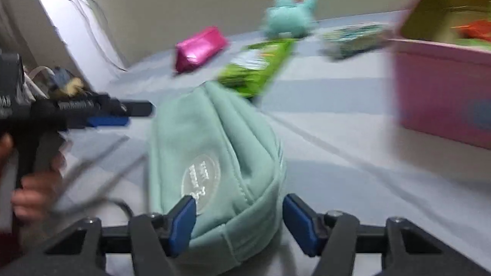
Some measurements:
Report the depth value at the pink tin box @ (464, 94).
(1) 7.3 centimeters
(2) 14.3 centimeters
(2)

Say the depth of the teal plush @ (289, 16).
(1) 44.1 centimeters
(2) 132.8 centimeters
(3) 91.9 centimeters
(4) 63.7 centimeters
(1)

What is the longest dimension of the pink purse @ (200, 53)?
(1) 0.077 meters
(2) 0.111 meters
(2)

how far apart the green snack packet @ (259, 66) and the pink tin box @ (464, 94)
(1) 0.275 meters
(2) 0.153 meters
(1)

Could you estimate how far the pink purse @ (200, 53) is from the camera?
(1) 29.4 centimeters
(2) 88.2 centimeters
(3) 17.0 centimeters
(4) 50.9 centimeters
(4)

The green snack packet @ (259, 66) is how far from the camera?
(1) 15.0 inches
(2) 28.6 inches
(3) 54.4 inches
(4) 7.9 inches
(1)

